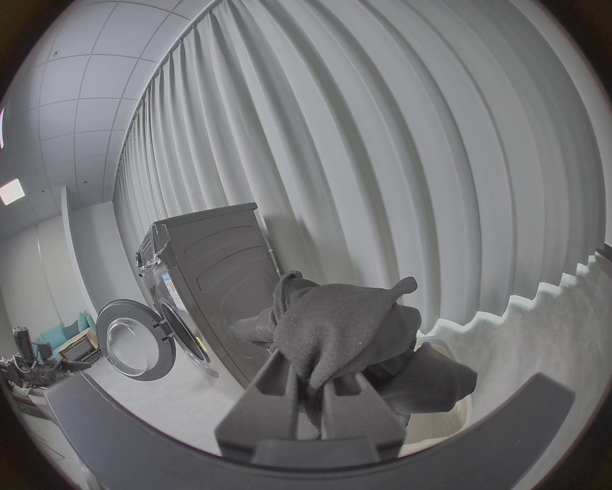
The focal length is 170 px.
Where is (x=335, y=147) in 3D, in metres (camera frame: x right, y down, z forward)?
(0.117, -0.393, 0.610)

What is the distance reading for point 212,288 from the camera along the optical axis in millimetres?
433

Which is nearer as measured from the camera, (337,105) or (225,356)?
(225,356)

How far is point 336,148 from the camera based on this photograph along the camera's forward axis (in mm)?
611

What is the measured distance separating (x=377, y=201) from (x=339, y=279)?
1.320 ft

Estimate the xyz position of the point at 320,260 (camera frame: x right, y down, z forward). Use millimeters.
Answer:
(64, 74, 754)

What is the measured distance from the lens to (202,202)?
103.8cm

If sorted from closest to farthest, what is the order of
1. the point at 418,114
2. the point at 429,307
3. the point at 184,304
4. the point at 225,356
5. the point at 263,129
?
the point at 184,304, the point at 225,356, the point at 418,114, the point at 429,307, the point at 263,129

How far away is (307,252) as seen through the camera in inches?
32.24

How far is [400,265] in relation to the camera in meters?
0.67

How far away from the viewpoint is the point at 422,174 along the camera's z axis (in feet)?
1.76

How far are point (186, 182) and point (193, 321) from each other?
1.08 metres

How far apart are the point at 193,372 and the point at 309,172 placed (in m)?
1.50

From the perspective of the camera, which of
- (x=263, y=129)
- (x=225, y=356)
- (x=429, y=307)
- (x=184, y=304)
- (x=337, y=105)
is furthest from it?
(x=263, y=129)

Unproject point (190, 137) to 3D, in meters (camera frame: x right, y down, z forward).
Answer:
(-0.799, -0.731, 0.866)

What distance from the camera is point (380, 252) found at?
65.4 cm

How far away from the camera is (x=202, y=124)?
2.856 ft

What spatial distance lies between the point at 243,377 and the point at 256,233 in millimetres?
519

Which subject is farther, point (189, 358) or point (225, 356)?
point (189, 358)

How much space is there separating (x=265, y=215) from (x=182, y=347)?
31.99 inches

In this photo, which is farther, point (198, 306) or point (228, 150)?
point (228, 150)

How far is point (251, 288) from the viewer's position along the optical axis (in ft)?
1.84

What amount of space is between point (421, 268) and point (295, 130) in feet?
2.66
